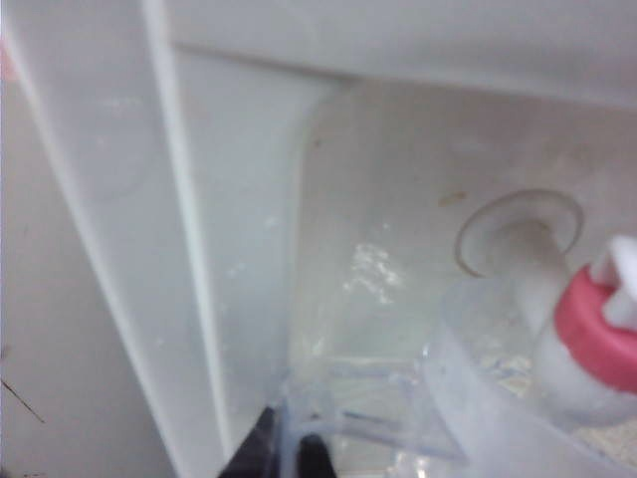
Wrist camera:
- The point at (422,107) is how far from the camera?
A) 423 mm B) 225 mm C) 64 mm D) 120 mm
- D) 120 mm
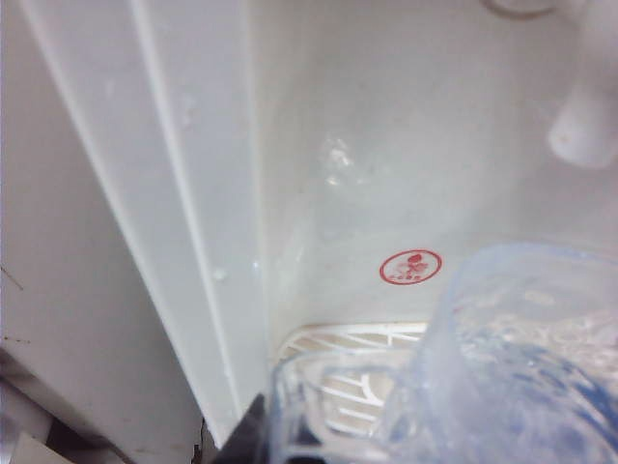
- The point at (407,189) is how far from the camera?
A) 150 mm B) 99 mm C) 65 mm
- A) 150 mm
